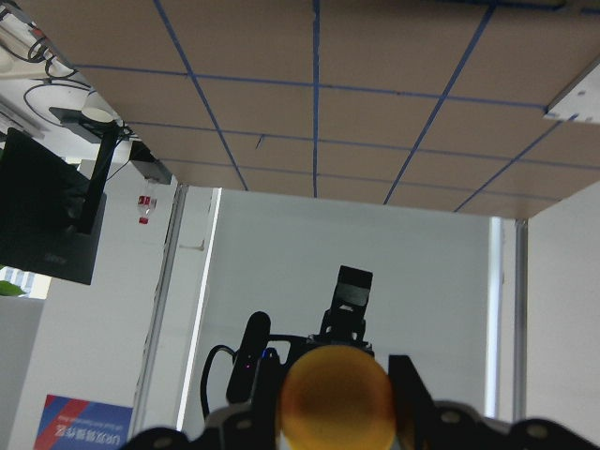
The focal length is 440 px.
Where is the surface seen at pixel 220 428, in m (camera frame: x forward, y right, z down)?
(0.112, -0.021, 0.052)

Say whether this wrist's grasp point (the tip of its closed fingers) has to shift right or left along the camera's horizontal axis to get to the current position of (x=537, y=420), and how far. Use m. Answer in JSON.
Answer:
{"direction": "right", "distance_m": 0.045}

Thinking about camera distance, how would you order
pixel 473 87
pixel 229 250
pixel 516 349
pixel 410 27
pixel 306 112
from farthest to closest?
pixel 229 250 > pixel 516 349 > pixel 306 112 > pixel 473 87 > pixel 410 27

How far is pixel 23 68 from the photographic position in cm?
98.5

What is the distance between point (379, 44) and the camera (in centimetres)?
68.7

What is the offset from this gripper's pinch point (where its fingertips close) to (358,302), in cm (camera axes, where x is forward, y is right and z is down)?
(21.4, 3.7, 0.9)

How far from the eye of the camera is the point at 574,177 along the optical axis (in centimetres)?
110.9

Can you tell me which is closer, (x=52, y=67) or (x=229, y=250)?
(x=52, y=67)

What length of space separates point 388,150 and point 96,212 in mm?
850

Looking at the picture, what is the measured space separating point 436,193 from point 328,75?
2.235 feet

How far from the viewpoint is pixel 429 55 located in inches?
27.54

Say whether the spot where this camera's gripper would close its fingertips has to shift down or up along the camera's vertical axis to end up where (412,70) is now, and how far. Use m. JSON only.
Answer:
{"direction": "up", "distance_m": 0.321}

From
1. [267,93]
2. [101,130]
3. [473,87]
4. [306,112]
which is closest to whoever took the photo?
[473,87]

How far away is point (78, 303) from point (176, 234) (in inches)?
60.12

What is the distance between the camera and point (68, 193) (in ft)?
4.200

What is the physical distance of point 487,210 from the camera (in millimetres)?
1448

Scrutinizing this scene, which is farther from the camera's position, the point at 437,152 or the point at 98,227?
the point at 98,227

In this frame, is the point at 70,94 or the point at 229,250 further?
the point at 229,250

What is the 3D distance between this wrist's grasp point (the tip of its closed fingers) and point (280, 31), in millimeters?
634

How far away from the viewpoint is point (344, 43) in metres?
0.694

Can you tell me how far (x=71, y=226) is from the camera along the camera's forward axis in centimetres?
130.6

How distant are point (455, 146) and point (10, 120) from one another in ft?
4.282

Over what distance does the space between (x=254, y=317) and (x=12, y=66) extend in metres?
0.961

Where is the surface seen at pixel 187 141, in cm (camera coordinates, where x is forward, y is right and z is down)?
(114.8, -30.2, -22.1)

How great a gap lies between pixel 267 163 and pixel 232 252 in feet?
4.629

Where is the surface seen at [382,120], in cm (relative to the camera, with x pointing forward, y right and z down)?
(92.6, 17.0, -22.2)

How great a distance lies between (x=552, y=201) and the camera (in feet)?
4.230
